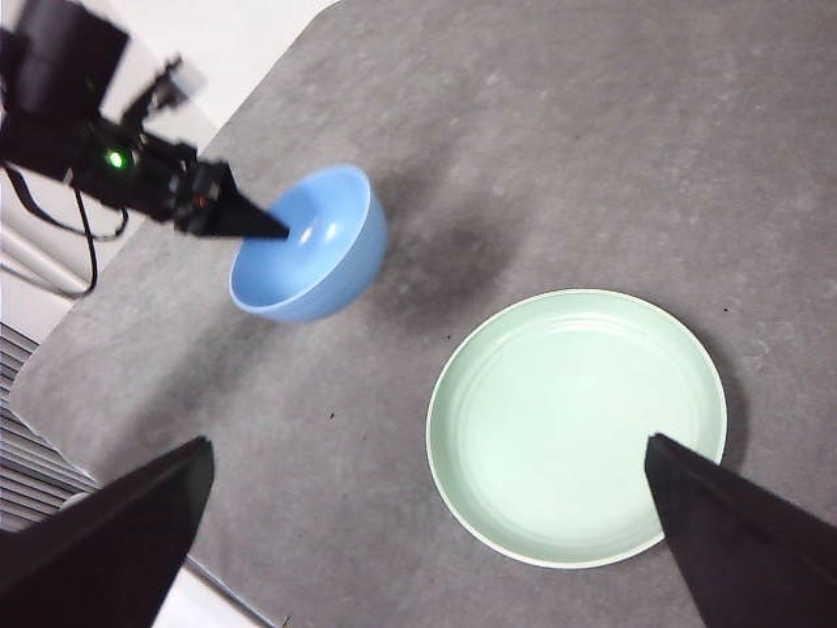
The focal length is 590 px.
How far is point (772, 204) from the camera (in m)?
0.44
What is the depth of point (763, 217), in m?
0.44
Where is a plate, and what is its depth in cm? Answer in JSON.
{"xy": [577, 425], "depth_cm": 40.5}
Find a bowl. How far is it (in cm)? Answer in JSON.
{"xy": [314, 249], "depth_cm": 51.0}
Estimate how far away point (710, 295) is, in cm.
42.5
